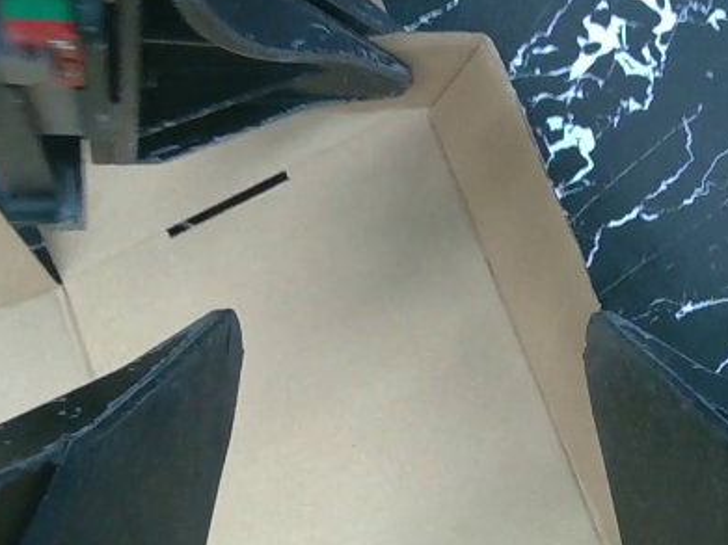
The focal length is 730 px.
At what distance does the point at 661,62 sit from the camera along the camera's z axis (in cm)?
33.0

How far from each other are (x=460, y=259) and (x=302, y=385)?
7.7cm

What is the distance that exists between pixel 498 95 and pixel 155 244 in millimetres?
163

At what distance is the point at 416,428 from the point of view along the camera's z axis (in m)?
0.274

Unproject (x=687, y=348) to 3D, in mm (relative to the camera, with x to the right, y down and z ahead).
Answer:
(144, 34, 317)

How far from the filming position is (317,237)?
0.924 ft

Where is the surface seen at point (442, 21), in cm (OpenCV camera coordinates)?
(3.7, -11.8, 33.4)

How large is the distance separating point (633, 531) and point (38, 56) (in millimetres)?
112

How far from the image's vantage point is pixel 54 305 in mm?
309

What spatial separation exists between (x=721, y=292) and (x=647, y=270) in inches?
1.40

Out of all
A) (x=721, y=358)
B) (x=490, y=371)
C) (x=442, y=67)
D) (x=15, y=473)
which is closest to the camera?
(x=15, y=473)

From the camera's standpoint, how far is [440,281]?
271mm

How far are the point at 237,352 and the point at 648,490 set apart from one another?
8.2cm

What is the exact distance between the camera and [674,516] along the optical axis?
96mm

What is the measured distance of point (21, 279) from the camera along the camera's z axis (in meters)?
0.298

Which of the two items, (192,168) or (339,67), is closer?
(339,67)

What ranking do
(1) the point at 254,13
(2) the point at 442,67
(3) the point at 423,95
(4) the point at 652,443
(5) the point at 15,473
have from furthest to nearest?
(3) the point at 423,95 → (2) the point at 442,67 → (1) the point at 254,13 → (4) the point at 652,443 → (5) the point at 15,473

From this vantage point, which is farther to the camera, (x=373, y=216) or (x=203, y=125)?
(x=373, y=216)

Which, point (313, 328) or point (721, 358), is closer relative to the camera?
point (313, 328)

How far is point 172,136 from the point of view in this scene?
0.618ft

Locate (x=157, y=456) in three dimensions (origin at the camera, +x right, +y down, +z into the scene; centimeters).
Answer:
(-2.9, 2.6, 10.6)

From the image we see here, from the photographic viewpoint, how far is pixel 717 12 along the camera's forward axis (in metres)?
0.332
